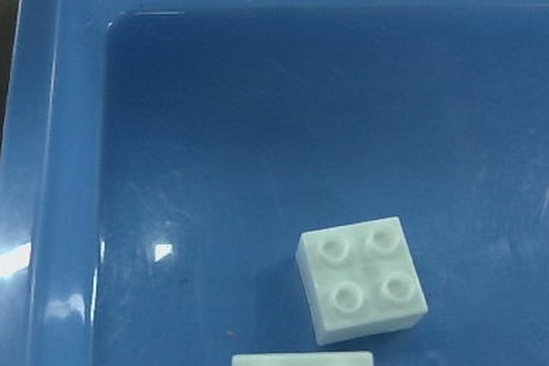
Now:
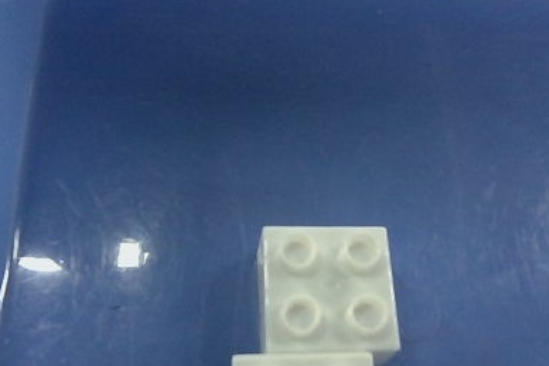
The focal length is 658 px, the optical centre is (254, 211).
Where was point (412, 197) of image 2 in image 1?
[419, 182]
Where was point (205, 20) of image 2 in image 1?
[239, 43]
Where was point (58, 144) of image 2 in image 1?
[127, 152]
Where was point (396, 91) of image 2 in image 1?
[402, 94]
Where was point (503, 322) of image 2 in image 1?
[497, 280]
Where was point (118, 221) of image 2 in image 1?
[180, 213]
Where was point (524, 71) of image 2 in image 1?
[508, 72]
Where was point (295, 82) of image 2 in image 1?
[317, 91]
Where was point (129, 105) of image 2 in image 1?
[182, 117]
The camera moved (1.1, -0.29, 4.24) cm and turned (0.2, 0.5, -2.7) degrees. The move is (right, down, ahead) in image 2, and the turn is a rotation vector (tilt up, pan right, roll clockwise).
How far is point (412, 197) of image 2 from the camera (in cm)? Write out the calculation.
Match in image 1: (419, 182)
Lens distortion: small
With the camera's turn undone = (419, 182) rotated by (-0.2, -0.5, 2.7) degrees = (414, 192)
Disparity in y = 192 - 197 = -5 px, too small to triangulate
Depth by eye ≈ 19.5 cm
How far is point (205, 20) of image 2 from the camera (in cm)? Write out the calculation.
Match in image 1: (239, 43)
Lens distortion: small
With the camera's turn undone = (239, 43) rotated by (-0.2, -0.5, 2.7) degrees = (241, 45)
Disparity in x = 241 - 205 = 36 px
Pixels from centre = 241 - 254 = -13 px
Depth = (focal length × move right - pixels from centre × move ahead) / disparity = (658 × 1.1 - (-13) × 4.24) / 36 = (723.8 - (-55.12)) / 36 = 778.92 / 36 = 21.6 cm
